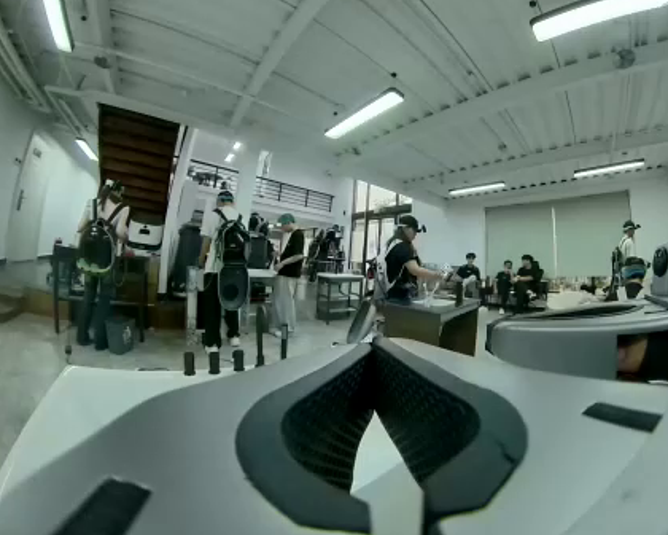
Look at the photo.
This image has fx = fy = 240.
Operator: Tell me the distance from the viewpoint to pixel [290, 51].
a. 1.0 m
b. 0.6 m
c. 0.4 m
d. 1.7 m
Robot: d.
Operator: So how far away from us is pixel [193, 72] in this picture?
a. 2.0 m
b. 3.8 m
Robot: a.
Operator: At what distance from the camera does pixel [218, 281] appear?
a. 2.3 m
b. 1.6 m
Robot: a.
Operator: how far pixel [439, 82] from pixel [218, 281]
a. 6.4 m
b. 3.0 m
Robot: b.
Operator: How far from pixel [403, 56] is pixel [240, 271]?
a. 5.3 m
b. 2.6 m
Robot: b.
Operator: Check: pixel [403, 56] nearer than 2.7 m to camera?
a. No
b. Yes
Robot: b.
